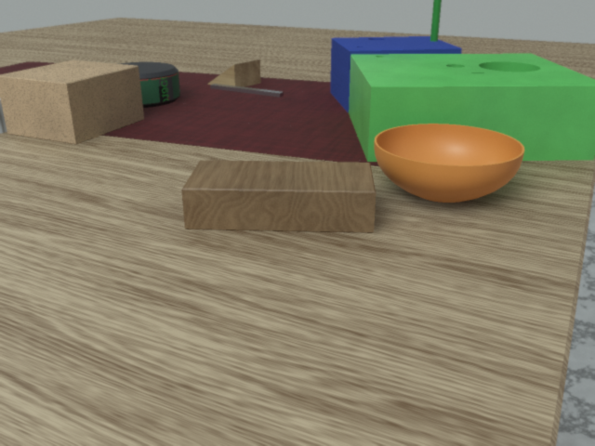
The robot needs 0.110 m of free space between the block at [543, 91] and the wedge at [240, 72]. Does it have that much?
Yes

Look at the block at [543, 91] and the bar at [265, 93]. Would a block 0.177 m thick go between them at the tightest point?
No

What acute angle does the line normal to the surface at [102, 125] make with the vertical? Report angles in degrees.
90°

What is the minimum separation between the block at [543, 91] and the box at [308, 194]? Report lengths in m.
0.078 m

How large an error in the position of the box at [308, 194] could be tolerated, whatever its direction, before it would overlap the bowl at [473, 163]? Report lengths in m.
0.007 m

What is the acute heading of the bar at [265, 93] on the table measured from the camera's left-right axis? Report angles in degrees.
30°

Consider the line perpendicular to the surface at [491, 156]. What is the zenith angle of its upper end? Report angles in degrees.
58°

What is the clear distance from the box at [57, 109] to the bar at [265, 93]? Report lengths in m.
0.151 m

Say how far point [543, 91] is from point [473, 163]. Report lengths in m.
0.082 m

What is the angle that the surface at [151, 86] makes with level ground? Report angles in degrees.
90°

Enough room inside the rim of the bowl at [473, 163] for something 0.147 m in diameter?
No

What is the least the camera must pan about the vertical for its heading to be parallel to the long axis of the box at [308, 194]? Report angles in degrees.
87°

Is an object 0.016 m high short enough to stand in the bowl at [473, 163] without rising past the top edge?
Yes

